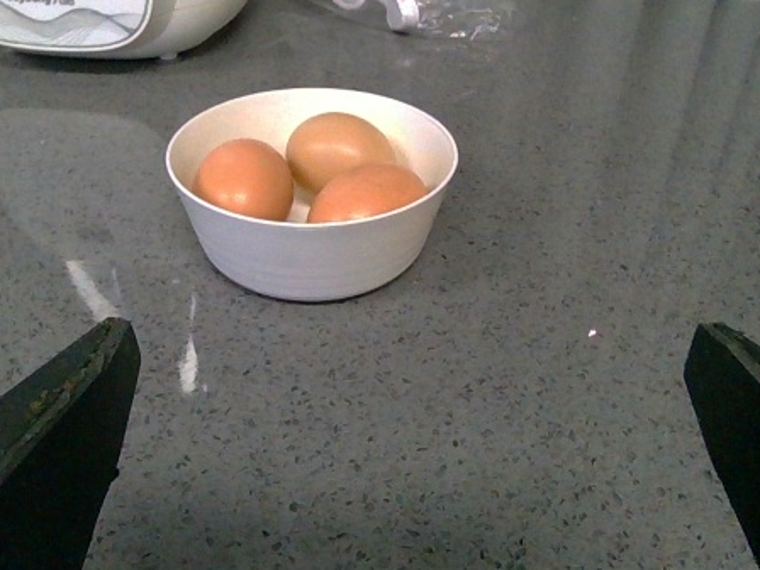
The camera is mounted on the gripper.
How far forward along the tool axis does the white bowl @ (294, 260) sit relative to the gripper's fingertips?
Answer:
~120 millimeters
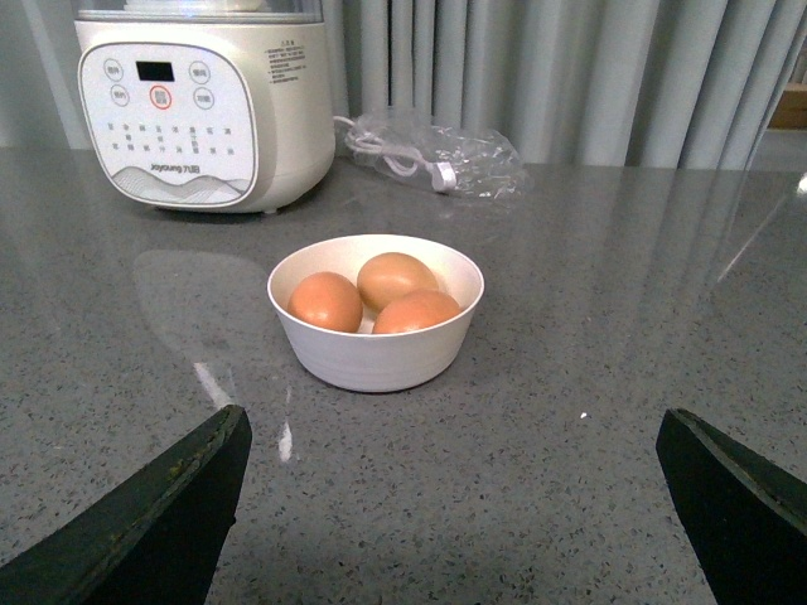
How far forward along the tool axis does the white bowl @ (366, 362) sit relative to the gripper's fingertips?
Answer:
~121 millimeters
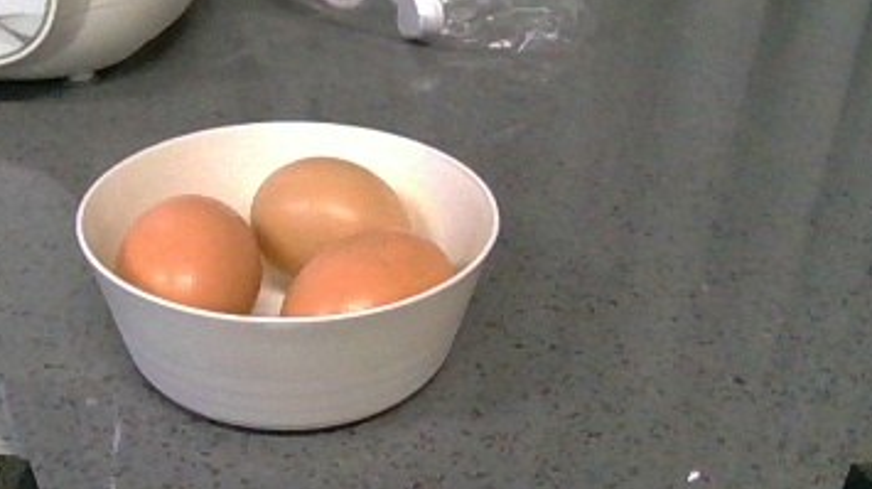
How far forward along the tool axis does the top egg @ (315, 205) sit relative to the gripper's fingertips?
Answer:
~187 millimeters
